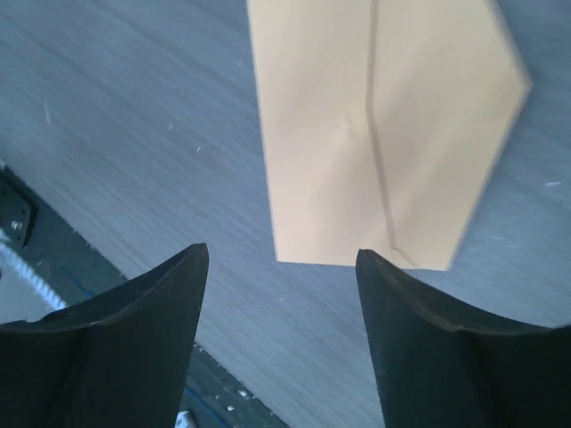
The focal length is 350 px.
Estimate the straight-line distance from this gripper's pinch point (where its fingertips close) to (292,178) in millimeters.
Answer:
123

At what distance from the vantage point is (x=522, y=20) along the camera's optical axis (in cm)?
18.7

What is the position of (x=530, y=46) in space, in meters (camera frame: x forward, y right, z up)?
(0.188, 0.133, 0.091)

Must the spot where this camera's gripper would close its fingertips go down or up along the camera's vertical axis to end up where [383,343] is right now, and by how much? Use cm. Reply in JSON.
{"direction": "down", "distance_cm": 2.4}

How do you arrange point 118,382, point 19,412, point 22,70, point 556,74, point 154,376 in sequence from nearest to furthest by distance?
point 19,412 → point 118,382 → point 154,376 → point 556,74 → point 22,70

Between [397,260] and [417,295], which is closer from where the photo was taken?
[417,295]

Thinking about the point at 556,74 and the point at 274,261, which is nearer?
the point at 556,74

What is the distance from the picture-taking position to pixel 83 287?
40.7 centimetres

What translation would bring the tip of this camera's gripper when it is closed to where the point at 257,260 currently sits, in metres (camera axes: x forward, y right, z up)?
(0.146, -0.022, -0.022)

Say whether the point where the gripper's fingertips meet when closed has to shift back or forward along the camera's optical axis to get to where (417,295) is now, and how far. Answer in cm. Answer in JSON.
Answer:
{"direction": "back", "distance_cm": 5.7}

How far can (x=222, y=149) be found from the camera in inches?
11.26

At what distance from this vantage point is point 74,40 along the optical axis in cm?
32.9

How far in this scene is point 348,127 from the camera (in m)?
0.24

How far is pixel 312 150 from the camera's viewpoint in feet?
0.83

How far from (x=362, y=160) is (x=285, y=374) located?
199 millimetres

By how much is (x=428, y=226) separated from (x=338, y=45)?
0.440ft

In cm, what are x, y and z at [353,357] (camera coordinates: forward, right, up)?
(27.7, 5.3, -11.4)

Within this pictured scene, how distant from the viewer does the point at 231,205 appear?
29.4 centimetres

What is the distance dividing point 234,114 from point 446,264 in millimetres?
190

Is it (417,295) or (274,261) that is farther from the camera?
(274,261)

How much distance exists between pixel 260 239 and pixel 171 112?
0.13m

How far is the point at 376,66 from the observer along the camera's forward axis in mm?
223

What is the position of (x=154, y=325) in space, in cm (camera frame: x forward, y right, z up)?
(9.5, -3.6, -3.0)

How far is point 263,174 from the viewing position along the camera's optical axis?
275 mm

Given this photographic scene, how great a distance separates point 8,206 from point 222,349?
32.9 cm

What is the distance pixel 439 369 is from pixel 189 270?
88 millimetres

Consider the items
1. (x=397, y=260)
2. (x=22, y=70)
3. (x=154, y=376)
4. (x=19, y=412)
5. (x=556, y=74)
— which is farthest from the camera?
(x=22, y=70)
